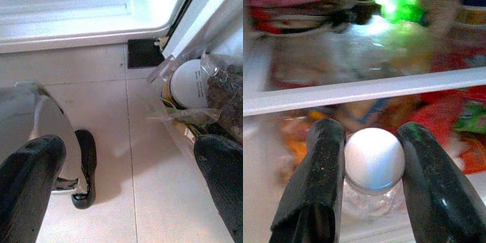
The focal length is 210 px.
farther item, the spot at pixel [446, 174] vs the white cap at [374, 157]: The white cap at [374, 157]
deeper object, the spot at pixel [278, 39] vs the spot at pixel [400, 177]: The spot at pixel [278, 39]
camera depth of the spot at pixel [371, 33]: 46.0 cm
depth of the spot at pixel [429, 160]: 7.0 cm
camera depth of the spot at pixel [449, 114]: 40.8 cm
distance from camera to the spot at pixel [294, 142]: 35.7 cm
